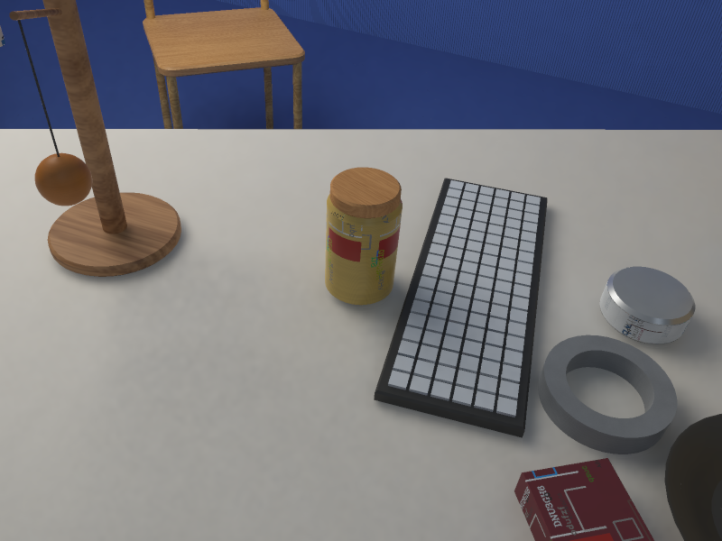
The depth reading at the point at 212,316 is 0.638 meters.
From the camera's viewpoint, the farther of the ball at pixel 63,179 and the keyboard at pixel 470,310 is the keyboard.
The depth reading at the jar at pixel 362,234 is 0.594 meters.
